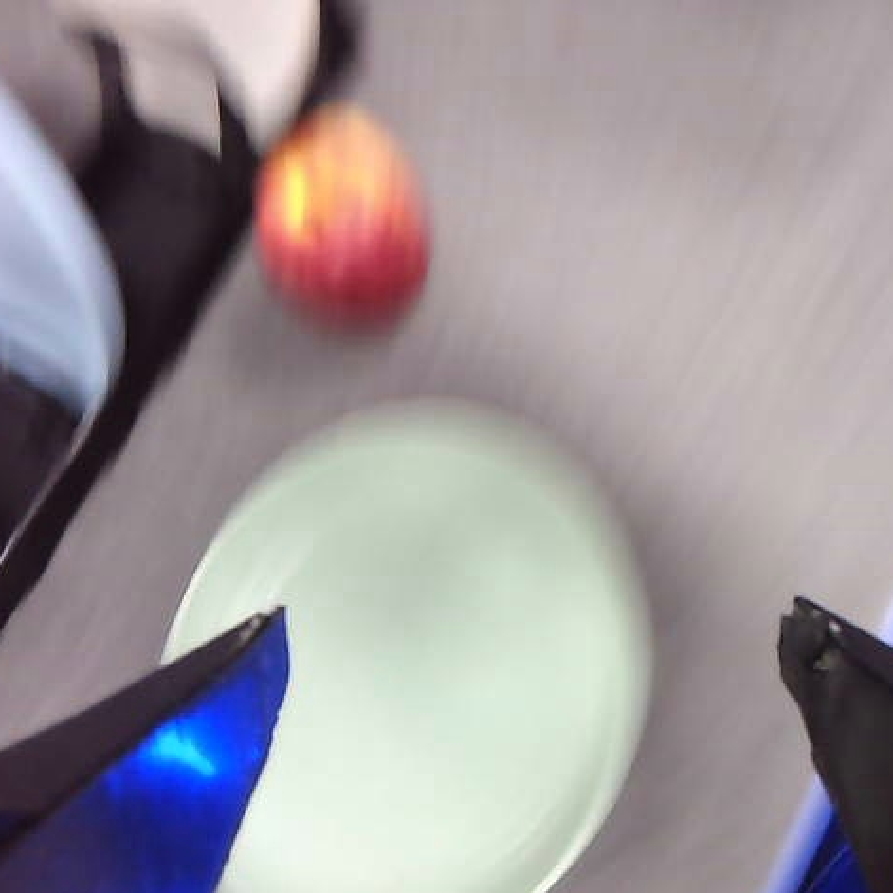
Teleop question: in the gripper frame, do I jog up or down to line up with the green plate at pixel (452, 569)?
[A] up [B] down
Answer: [B]
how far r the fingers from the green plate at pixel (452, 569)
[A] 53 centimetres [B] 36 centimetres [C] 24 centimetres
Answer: [C]
